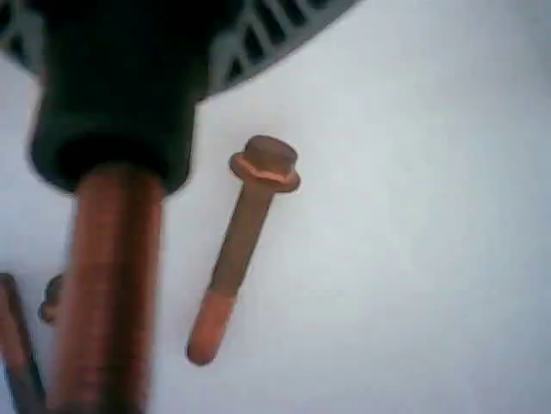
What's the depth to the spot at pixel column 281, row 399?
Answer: That's 218 millimetres.
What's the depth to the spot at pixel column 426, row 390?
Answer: That's 227 millimetres.
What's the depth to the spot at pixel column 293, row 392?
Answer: That's 221 millimetres.
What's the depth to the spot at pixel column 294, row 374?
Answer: That's 225 millimetres.
